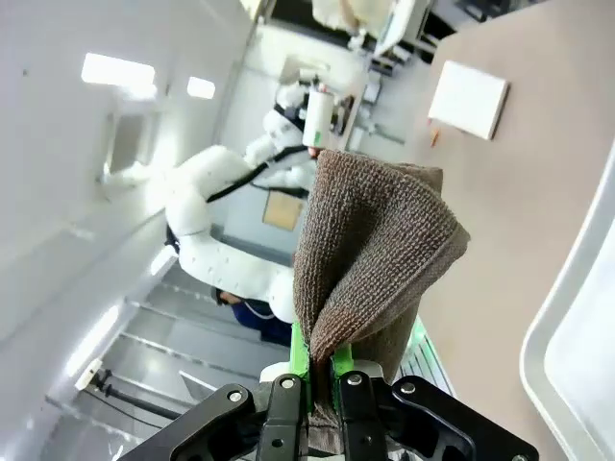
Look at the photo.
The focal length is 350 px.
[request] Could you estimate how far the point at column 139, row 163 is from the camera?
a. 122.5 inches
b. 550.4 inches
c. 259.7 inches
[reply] a.
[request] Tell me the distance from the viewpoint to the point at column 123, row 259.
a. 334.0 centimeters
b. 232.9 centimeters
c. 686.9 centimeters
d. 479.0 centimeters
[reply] a.
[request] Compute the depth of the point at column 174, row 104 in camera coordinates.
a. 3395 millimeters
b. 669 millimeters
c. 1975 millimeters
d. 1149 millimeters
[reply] a.
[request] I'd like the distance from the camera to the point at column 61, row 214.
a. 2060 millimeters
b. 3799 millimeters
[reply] a.
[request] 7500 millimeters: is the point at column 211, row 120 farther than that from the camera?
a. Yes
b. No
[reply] b.
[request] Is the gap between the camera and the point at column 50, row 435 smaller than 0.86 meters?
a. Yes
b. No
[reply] b.
